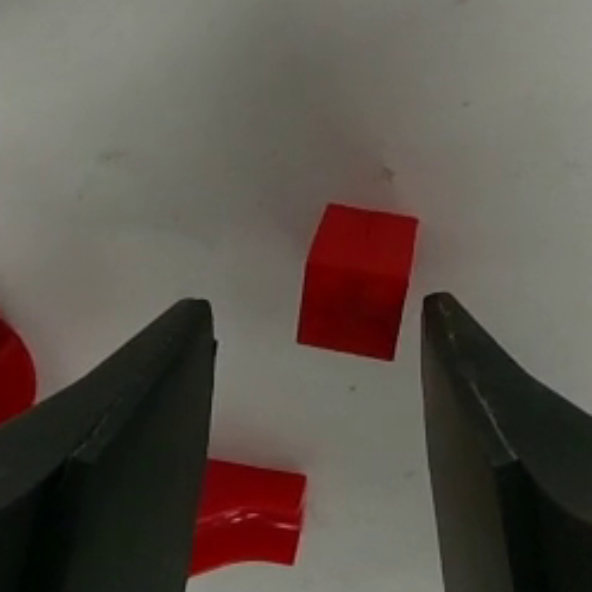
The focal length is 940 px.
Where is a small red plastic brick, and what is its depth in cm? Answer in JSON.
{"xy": [362, 246], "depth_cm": 15.1}
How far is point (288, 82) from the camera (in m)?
0.15
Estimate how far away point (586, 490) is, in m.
0.07
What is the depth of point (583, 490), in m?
0.07
